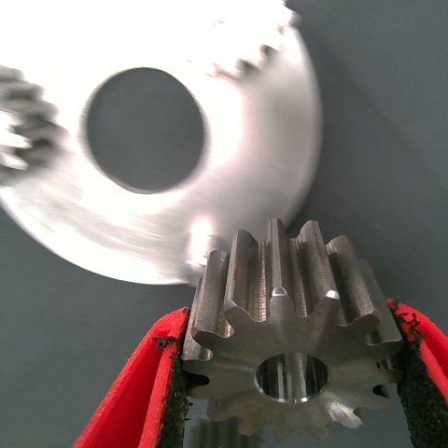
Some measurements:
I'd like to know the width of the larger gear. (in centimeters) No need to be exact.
Roughly 4 cm
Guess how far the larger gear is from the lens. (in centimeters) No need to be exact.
Roughly 7 cm
